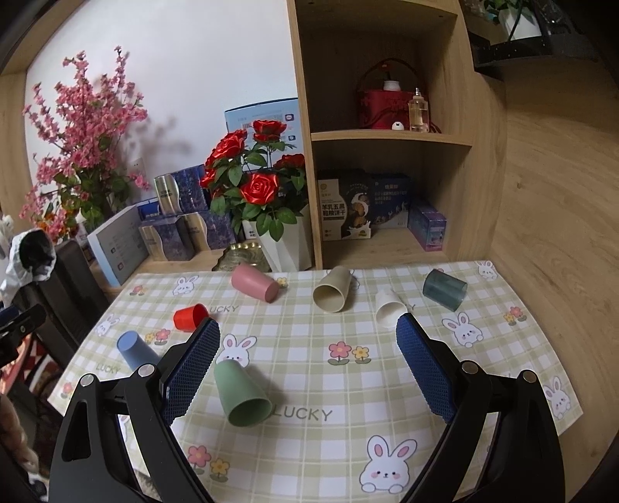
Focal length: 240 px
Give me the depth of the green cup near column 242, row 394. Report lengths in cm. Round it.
28 centimeters
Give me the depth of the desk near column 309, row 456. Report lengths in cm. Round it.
25 centimeters
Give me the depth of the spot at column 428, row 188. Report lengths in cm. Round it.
77 centimeters
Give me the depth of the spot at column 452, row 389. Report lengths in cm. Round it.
6 centimeters
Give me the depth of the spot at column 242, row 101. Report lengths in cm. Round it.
73 centimeters
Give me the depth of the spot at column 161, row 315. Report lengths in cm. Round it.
54 centimeters
